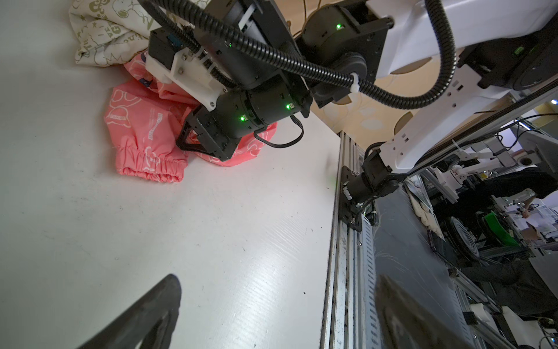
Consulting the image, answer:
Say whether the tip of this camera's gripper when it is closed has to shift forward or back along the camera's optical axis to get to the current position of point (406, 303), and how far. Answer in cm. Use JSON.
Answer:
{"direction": "back", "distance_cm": 2.1}

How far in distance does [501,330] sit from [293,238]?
2.860ft

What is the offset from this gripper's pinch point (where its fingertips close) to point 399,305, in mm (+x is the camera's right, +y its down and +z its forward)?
(48, -3, -18)

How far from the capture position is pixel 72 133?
9.43 inches

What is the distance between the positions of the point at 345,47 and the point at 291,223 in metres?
0.278

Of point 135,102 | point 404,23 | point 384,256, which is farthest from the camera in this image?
point 384,256

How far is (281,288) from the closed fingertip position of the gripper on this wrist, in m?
0.226

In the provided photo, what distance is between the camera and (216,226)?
0.931ft

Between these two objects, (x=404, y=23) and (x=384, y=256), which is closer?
(x=404, y=23)

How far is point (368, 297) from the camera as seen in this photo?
0.382 metres

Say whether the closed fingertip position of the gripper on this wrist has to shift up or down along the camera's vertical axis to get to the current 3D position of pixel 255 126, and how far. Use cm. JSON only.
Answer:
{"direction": "up", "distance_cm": 10.4}

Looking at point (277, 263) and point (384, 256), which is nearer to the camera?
point (277, 263)

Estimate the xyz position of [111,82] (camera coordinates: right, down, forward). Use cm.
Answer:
(-26.2, -13.3, 30.5)

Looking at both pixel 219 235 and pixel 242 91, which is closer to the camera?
pixel 242 91

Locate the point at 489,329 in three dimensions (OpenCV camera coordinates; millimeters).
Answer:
(613, 423, 565)

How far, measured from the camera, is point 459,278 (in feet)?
2.105

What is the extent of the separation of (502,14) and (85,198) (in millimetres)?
468

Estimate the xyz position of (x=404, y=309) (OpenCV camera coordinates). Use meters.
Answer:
(0.047, 0.047, 0.072)

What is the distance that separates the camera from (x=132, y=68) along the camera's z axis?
28.4cm

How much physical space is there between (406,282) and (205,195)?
51.5cm

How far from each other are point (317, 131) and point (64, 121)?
1.837 ft

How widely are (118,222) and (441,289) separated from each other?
30.73 inches

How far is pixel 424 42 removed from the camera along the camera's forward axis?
202 mm

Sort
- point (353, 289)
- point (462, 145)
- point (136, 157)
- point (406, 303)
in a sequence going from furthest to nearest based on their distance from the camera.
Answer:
1. point (462, 145)
2. point (353, 289)
3. point (136, 157)
4. point (406, 303)

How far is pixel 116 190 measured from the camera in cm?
23.6

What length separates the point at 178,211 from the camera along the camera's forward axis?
0.264 metres

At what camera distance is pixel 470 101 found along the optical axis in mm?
286
